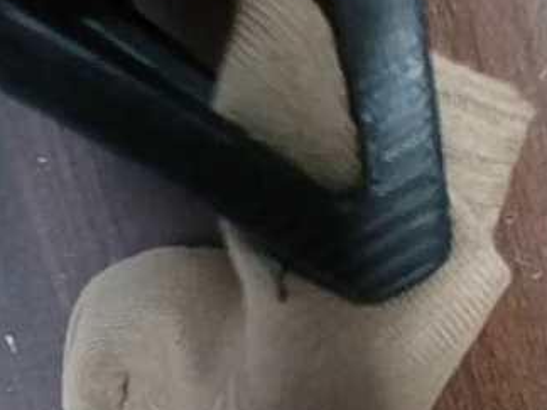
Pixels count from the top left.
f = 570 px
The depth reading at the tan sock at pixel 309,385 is 78 mm.
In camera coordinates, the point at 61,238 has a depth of 145 mm.
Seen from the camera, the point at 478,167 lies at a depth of 73 mm.
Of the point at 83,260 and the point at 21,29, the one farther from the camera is the point at 83,260.
